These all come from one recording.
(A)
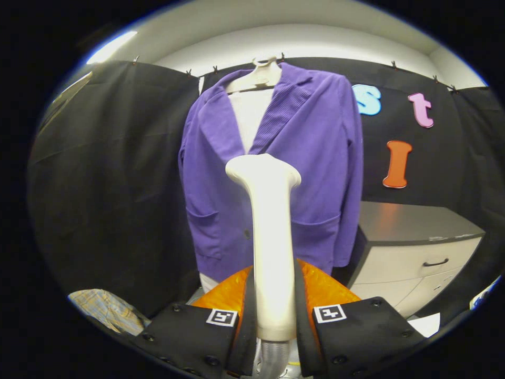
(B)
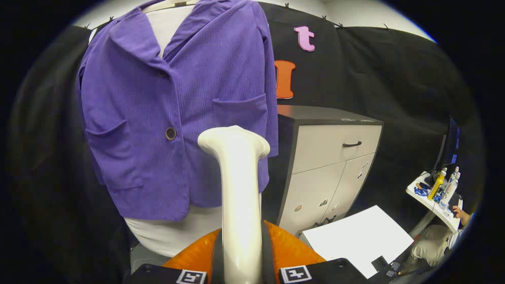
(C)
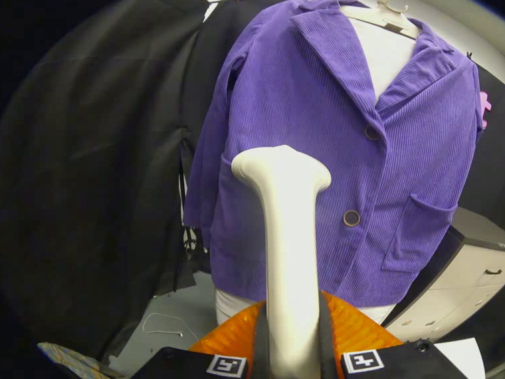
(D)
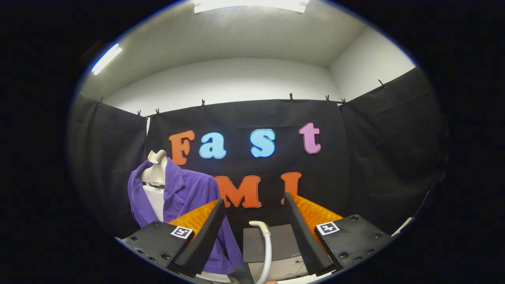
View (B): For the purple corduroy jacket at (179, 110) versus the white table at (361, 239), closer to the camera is the purple corduroy jacket.
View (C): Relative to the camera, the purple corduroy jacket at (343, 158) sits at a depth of 25.9 cm.
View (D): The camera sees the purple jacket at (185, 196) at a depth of 31.9 cm.
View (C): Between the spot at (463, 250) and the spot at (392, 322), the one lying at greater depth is the spot at (392, 322).
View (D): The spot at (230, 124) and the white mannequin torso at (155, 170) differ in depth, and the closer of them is the white mannequin torso at (155, 170).
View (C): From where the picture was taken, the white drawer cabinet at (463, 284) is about 30.0 cm away.
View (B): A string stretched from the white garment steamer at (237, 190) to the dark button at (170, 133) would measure 20.5 cm.
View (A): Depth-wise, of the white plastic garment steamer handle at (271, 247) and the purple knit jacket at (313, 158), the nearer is the white plastic garment steamer handle.
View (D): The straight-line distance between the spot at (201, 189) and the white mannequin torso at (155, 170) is 20.2 cm.
